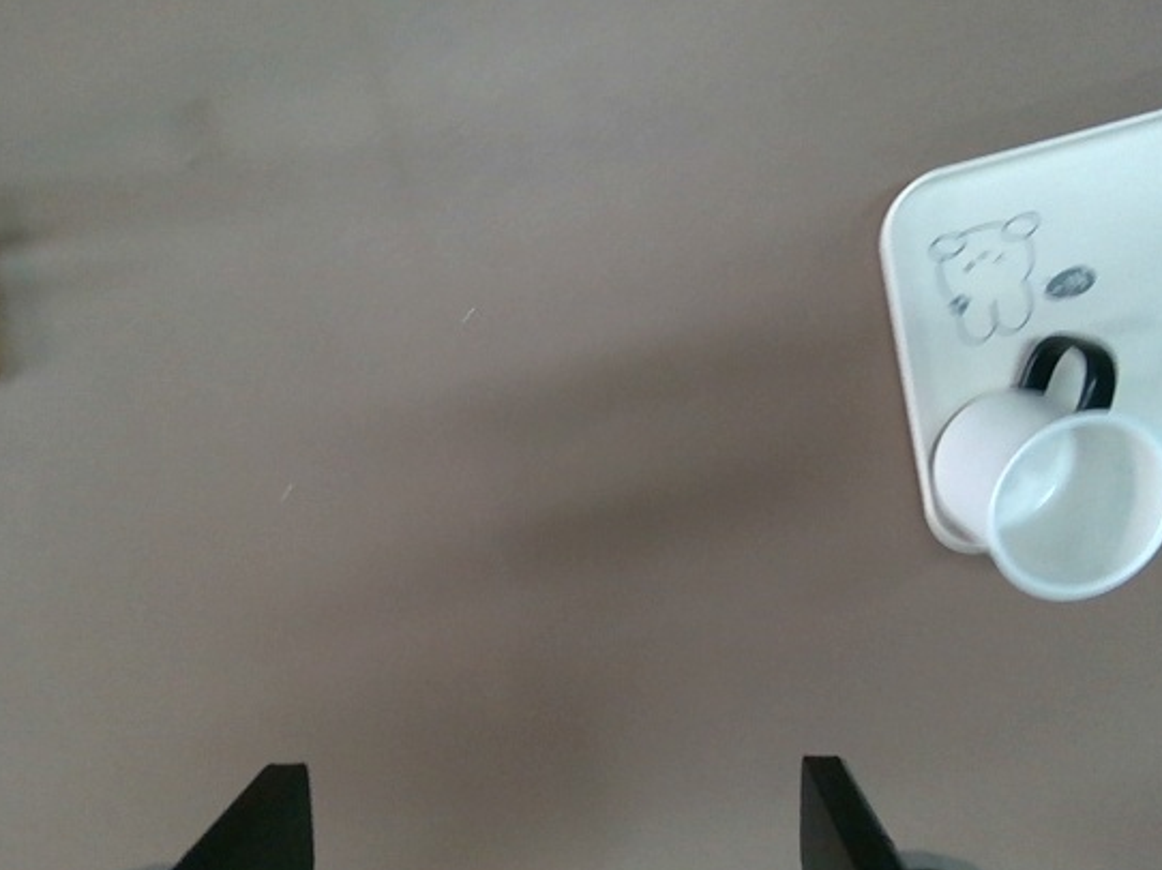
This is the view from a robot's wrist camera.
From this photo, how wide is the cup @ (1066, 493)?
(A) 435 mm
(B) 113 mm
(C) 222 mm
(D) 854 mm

(B)

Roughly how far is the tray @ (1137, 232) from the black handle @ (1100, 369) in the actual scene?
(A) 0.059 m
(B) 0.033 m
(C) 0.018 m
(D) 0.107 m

(D)

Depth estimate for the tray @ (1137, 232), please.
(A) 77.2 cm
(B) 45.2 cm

(B)

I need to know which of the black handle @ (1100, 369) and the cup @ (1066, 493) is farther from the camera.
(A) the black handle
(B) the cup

(B)

